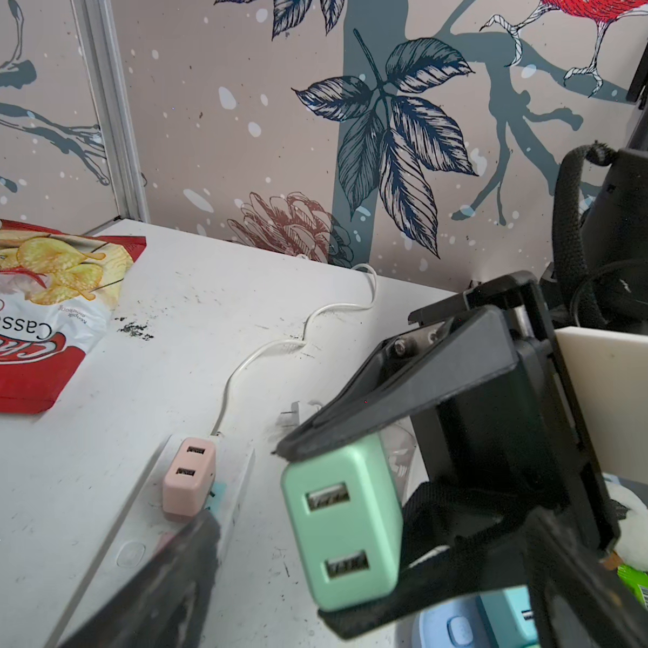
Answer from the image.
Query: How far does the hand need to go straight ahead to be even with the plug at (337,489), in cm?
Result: 1.0 cm
